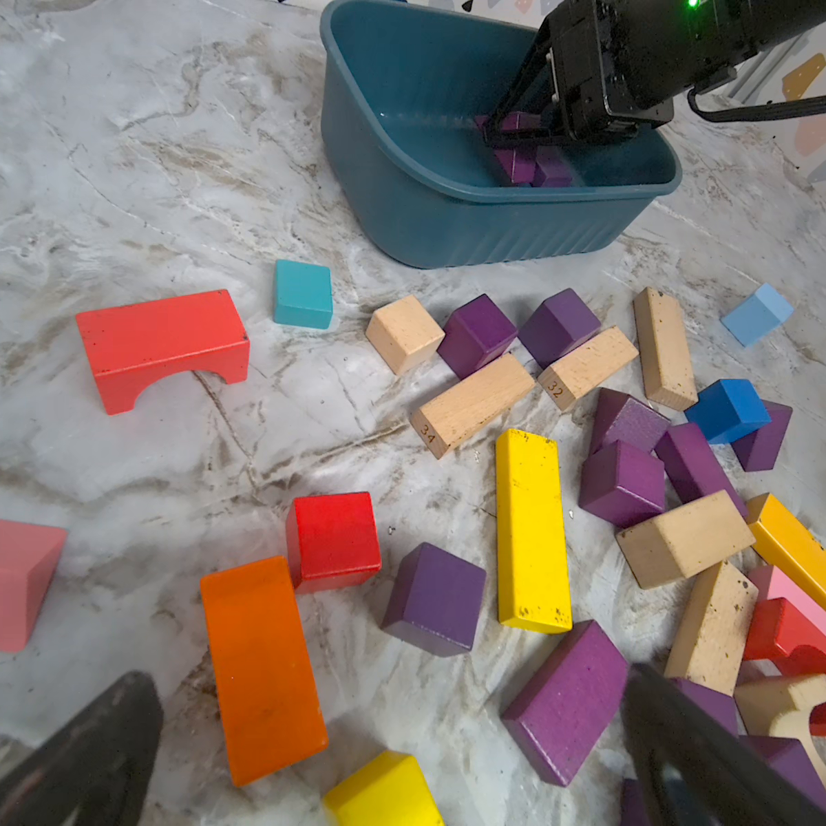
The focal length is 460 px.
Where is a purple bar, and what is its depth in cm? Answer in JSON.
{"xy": [567, 700], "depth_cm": 18.7}
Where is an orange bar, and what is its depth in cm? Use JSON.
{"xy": [261, 665], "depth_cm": 14.7}
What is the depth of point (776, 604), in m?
0.230
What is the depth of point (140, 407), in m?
0.196
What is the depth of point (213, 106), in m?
0.292
